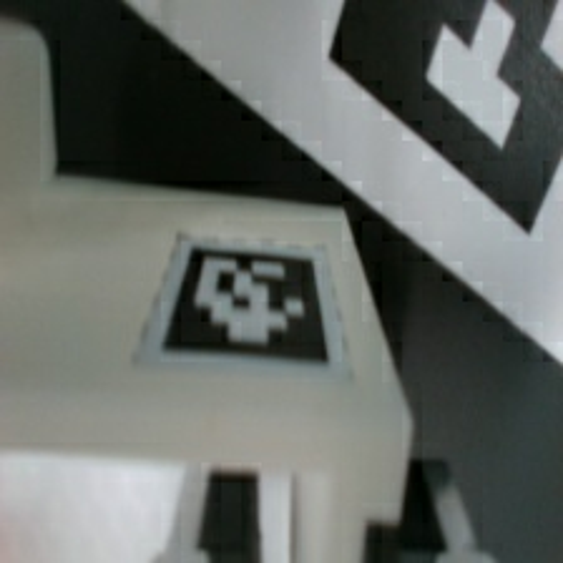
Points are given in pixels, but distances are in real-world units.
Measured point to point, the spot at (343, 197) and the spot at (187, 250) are 34 millimeters apart.
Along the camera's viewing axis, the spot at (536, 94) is 80 millimeters out.
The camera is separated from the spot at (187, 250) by 65 millimeters.
